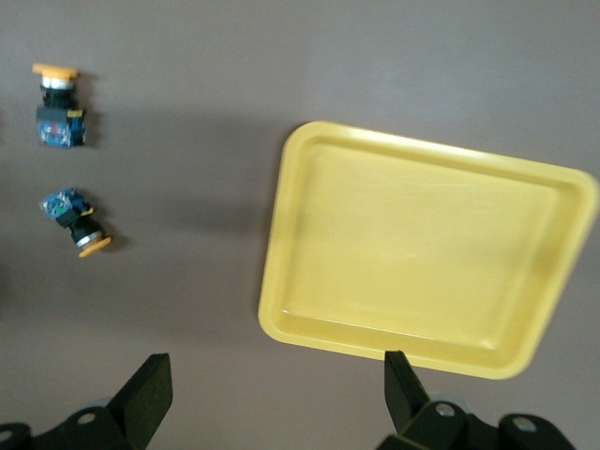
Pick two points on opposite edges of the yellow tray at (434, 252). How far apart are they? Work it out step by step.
True size ≈ 33.2 cm
Edges: (272, 225), (565, 280)
Size in the image = √((565 - 272)² + (280 - 225)²) = 298 px
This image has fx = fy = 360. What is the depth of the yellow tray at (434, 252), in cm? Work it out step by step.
Distance = focal length × true size / size in the image = 360 × 33.2 / 298 = 40.1 cm
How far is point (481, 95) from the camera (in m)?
0.375
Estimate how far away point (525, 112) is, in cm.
37.7
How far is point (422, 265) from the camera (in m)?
0.434
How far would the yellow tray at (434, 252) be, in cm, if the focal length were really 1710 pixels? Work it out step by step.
Distance = focal length × true size / size in the image = 1710 × 33.2 / 298 = 190.5 cm
